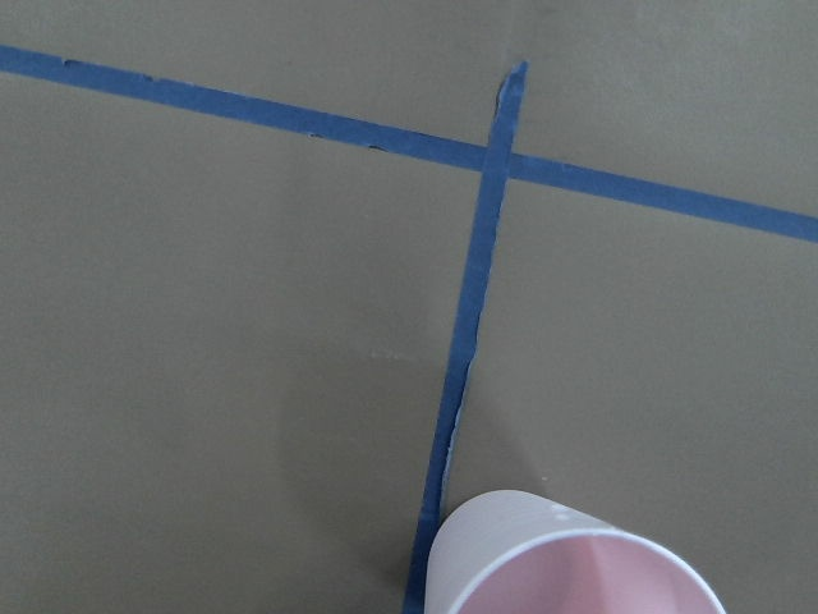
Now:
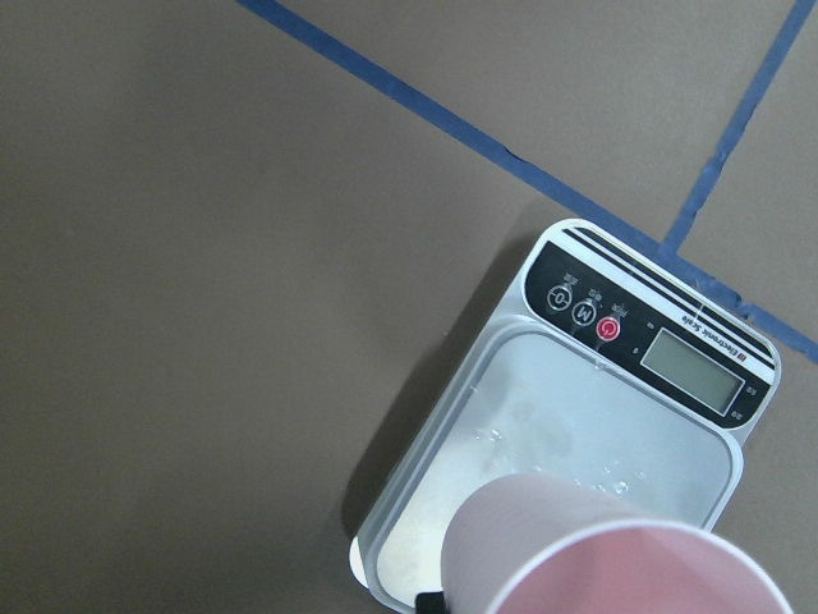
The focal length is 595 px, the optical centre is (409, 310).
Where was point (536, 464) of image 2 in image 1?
out of view
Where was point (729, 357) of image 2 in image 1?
out of view
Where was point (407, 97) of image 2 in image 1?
out of view
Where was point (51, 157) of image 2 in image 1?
[748, 503]
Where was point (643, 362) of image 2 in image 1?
out of view
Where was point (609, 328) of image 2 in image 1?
out of view
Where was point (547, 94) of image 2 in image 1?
out of view
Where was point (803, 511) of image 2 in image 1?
out of view
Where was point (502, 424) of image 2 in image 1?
out of view
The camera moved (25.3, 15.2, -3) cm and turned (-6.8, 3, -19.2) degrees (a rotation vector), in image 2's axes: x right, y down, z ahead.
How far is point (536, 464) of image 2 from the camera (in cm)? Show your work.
Match in image 1: out of view, so can't triangulate
Depth by eye ≈ 27.4 cm
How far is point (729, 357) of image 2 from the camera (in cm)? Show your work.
Match in image 1: out of view, so can't triangulate
Depth by eye ≈ 29.8 cm
